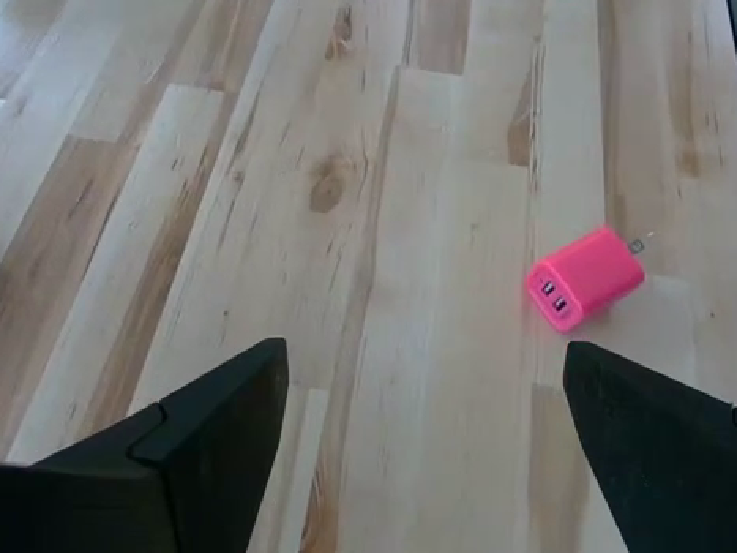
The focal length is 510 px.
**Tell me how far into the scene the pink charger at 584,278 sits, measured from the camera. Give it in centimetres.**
Approx. 23.0 centimetres

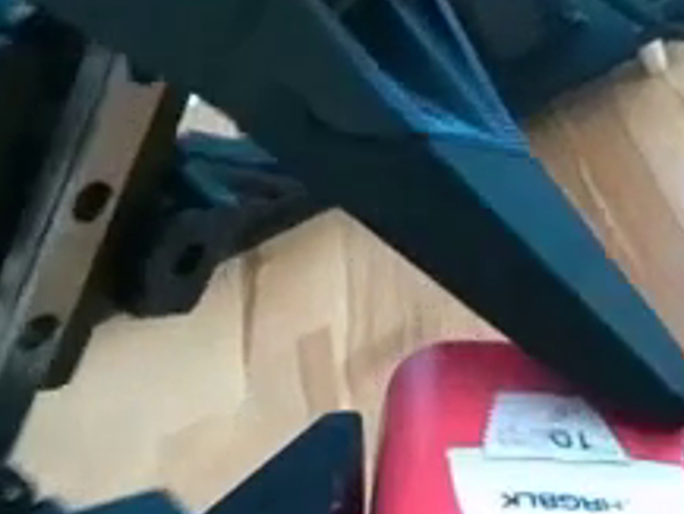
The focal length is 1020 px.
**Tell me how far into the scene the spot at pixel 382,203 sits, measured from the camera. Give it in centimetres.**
Approx. 10.3 centimetres

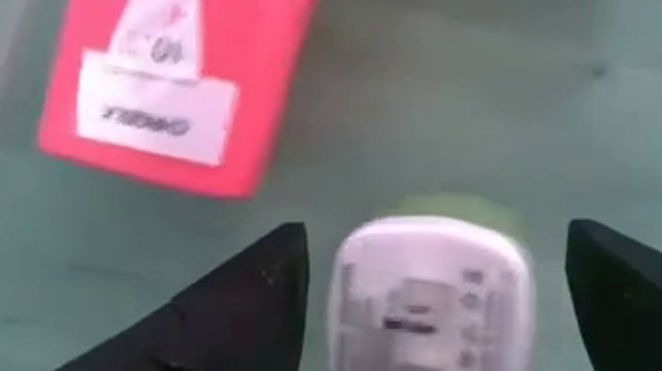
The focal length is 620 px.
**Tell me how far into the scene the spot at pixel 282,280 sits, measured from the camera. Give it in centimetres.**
Approx. 8.7 centimetres

